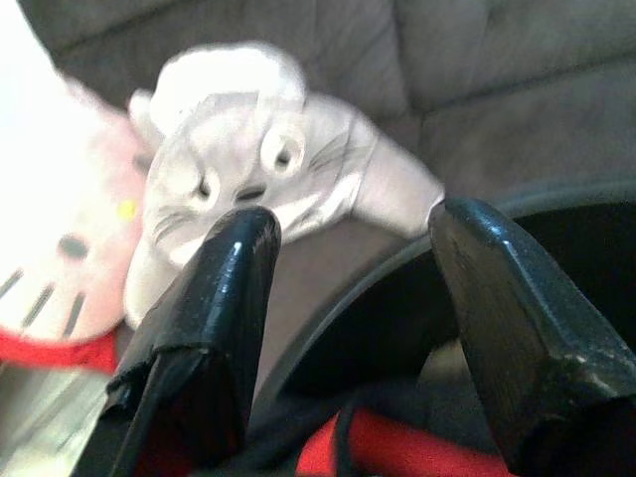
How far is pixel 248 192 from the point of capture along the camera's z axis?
1.741 ft

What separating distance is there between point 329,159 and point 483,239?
0.474 meters

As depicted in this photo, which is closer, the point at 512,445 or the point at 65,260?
the point at 512,445

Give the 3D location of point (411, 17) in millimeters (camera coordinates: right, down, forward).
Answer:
(161, -375, 690)

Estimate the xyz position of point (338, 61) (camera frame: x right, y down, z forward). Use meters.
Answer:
(0.037, -0.322, 0.745)

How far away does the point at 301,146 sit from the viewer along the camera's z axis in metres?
0.523

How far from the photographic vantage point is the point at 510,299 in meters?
0.065

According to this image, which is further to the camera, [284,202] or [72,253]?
[72,253]

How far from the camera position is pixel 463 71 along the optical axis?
68.5 cm

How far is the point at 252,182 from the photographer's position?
1.724 feet

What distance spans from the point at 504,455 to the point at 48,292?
68.1 centimetres

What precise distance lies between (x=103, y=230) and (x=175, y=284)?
0.652 metres

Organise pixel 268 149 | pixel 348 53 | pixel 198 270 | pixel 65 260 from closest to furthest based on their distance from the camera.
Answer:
pixel 198 270 → pixel 268 149 → pixel 65 260 → pixel 348 53

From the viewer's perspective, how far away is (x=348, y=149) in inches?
21.64

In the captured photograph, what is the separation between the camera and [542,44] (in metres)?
0.618

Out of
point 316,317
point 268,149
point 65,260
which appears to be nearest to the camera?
point 316,317

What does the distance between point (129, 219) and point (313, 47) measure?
1.475 ft

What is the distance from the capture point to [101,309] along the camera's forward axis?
0.618 meters

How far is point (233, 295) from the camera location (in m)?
0.063

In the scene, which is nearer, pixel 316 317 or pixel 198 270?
pixel 198 270

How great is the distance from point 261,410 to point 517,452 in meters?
0.116

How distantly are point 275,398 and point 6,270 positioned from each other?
60.3 centimetres

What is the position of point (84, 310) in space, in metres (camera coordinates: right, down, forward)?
(-0.355, 0.115, 0.608)
